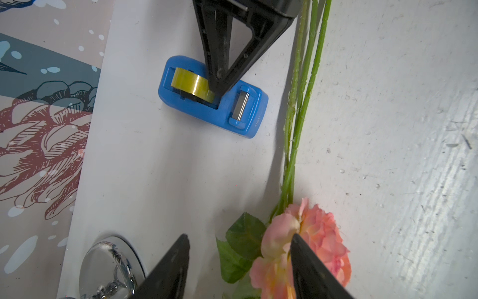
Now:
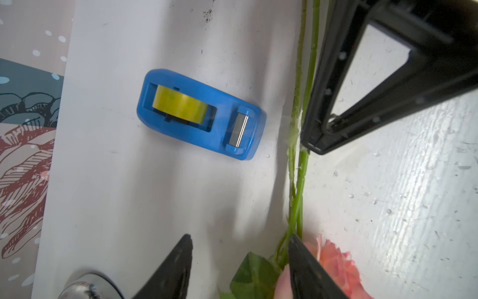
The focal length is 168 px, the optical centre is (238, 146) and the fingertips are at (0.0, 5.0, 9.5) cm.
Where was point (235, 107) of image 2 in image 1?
[239, 87]
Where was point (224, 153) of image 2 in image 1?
[228, 128]
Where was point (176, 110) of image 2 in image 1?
[190, 88]
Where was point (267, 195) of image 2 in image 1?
[266, 170]
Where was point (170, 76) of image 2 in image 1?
[185, 61]
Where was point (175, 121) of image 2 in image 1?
[188, 99]
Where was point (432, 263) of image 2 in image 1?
[417, 235]
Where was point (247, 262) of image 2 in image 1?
[241, 218]
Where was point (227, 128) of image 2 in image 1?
[232, 107]
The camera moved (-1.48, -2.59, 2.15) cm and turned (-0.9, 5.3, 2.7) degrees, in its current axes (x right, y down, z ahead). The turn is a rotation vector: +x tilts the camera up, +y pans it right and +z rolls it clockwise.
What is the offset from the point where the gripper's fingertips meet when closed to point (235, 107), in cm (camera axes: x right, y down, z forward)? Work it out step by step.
In image 1: (239, 87)
Lens distortion: small, but non-square pixels can throw off triangulation
Depth by eye ≈ 15.3 cm
Right of the camera ≈ -0.3 cm
Down from the camera ≈ -3.3 cm
Offset = (right, down, depth) − fingertips = (-0.3, -3.3, 15.3) − (0.0, 5.0, 9.5) = (-0.3, -8.3, 5.8) cm
If I closed now, would that point be between the fingertips? no
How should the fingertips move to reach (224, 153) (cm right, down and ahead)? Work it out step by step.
In image 1: (228, 128)
Lens distortion: small, but non-square pixels can throw off triangulation
Depth by eye ≈ 15.8 cm
Right of the camera = (x − centre x) × depth / focal length = (224 − 238) × 15.8 / 168 = -1.3 cm
Down from the camera = (y − centre y) × depth / focal length = (153 − 146) × 15.8 / 168 = 0.7 cm
Offset = (right, down, depth) − fingertips = (-1.3, 0.7, 15.8) − (0.0, 5.0, 9.5) = (-1.3, -4.3, 6.3) cm
If I closed now, would that point be between the fingertips? no
